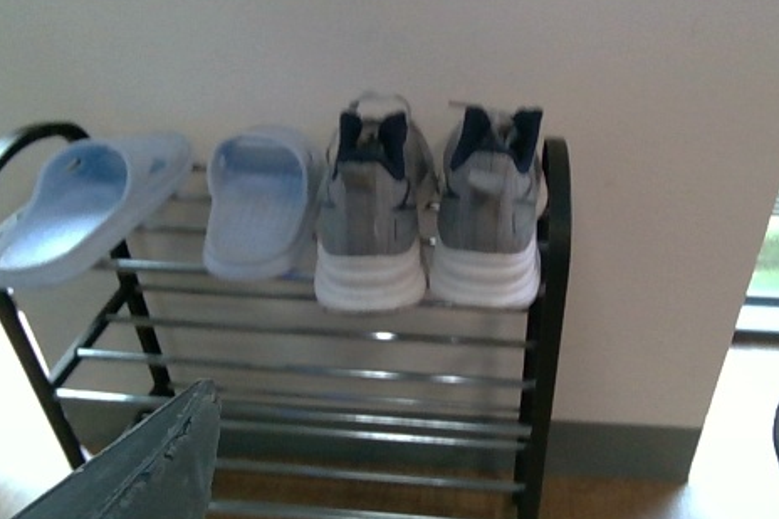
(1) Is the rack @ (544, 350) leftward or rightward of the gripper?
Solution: right
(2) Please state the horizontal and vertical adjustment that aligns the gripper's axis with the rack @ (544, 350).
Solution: right by 6.6 centimetres, down by 24.3 centimetres
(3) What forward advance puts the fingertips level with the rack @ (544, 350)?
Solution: 32.3 centimetres
